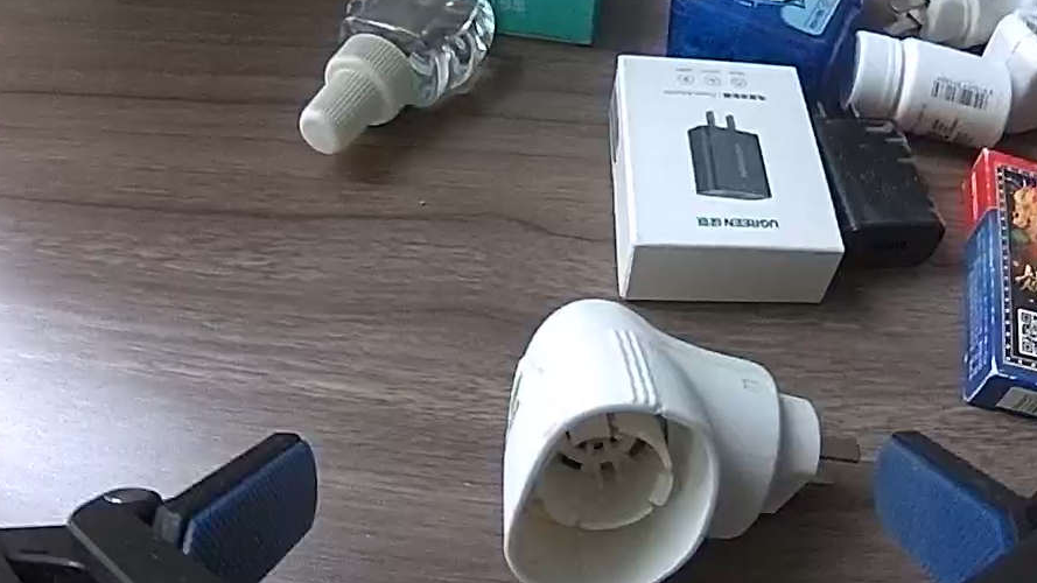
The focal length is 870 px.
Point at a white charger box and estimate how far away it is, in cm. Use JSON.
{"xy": [721, 176], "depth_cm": 23.7}
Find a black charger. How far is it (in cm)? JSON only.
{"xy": [878, 194], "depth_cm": 24.7}
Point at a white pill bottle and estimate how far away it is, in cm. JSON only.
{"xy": [931, 89], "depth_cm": 27.2}
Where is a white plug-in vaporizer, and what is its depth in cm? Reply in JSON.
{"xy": [628, 450], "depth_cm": 17.3}
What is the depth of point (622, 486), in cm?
17.3
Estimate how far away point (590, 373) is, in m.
0.165
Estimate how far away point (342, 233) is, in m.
0.247
